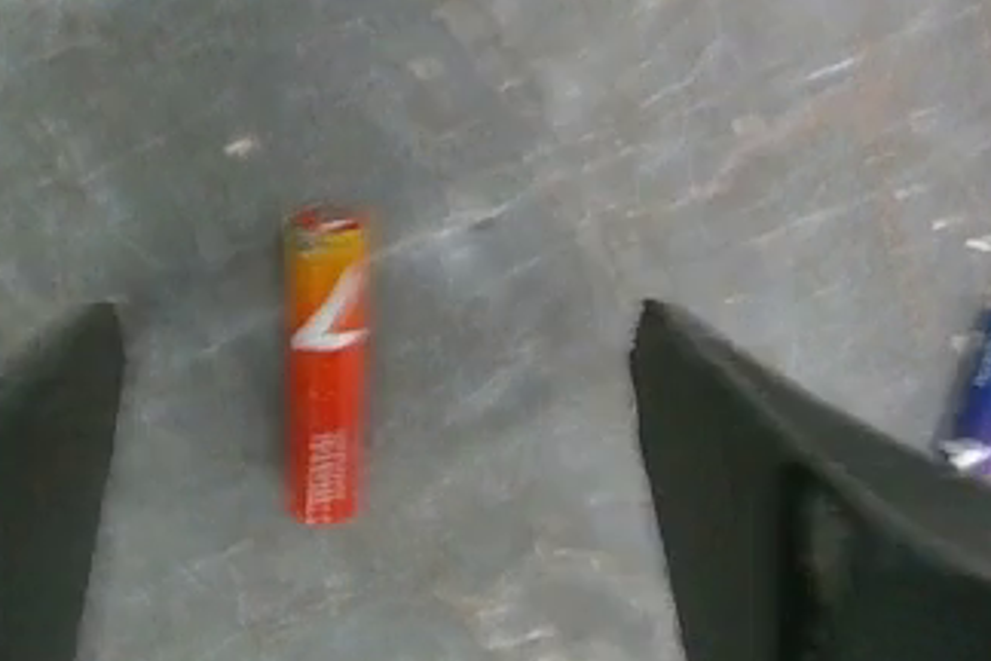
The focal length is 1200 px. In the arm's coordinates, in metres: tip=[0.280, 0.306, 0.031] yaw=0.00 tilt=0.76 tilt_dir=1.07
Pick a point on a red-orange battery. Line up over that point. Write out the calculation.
Red-orange battery: at (325, 365)
Going straight down, the gripper lands at: (340, 306)
Offset right in the picture ≈ -0.003 m
Offset up in the picture ≈ -0.009 m
Picture right, in the arm's axes = (cos(yaw), sin(yaw)) = (cos(0.00), sin(0.00)) = (1.000, 0.000)
Picture up, in the arm's axes = (-sin(yaw), cos(yaw)) = (0.000, 1.000)
Move = offset right × picture right + offset up × picture up = -0.003 × (1.000, 0.000) + (-0.009) × (0.000, 1.000) = (-0.003, -0.009) m
Goal = tip + move = (0.280, 0.306) + (-0.003, -0.009) = (0.277, 0.297) m
Length of the move = √((-0.003)² + (-0.009)²) = 0.009 m
Lined up before moving (within 0.02 m)? 0.009 < 0.02, so yes
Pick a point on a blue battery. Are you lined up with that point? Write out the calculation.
Blue battery: at (989, 387)
Going straight down, the gripper lands at: (340, 306)
Offset right in the picture ≈ 0.131 m
Offset up in the picture ≈ -0.037 m
Picture right, in the arm's axes = (cos(yaw), sin(yaw)) = (cos(0.00), sin(0.00)) = (1.000, 0.000)
Picture up, in the arm's axes = (-sin(yaw), cos(yaw)) = (0.000, 1.000)
Move = offset right × picture right + offset up × picture up = 0.131 × (1.000, 0.000) + (-0.037) × (0.000, 1.000) = (0.131, -0.037) m
Goal = tip + move = (0.280, 0.306) + (0.131, -0.037) = (0.411, 0.269) m
Length of the move = √(0.131² + (-0.037)²) = 0.136 m
Lined up (within 0.02 m)? 0.136 ≥ 0.02, so no
